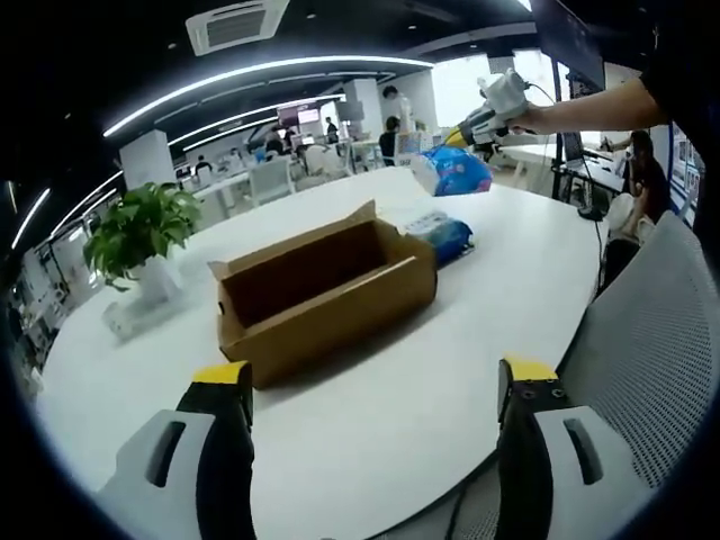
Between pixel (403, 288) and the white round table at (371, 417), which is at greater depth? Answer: Pixel (403, 288).
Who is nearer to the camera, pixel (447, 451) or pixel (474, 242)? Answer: Pixel (447, 451).
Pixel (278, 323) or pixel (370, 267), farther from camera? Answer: Pixel (370, 267).
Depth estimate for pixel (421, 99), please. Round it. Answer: About 503 centimeters.
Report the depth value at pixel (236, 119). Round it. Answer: About 468 centimeters.
